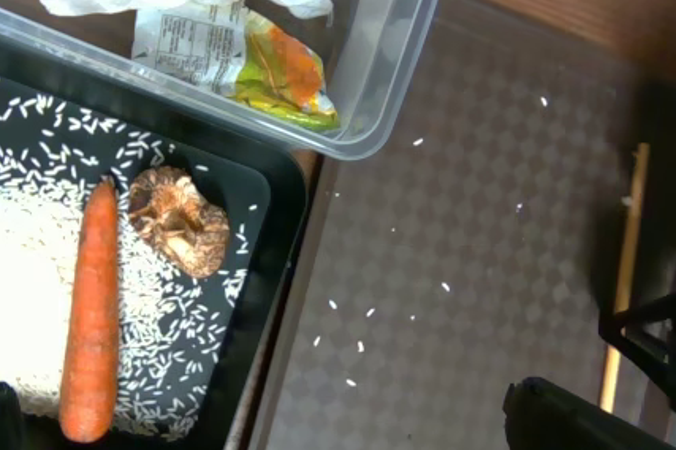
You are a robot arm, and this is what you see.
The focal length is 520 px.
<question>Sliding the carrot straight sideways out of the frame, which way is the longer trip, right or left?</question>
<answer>right</answer>
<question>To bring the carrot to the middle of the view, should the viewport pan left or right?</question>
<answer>left</answer>
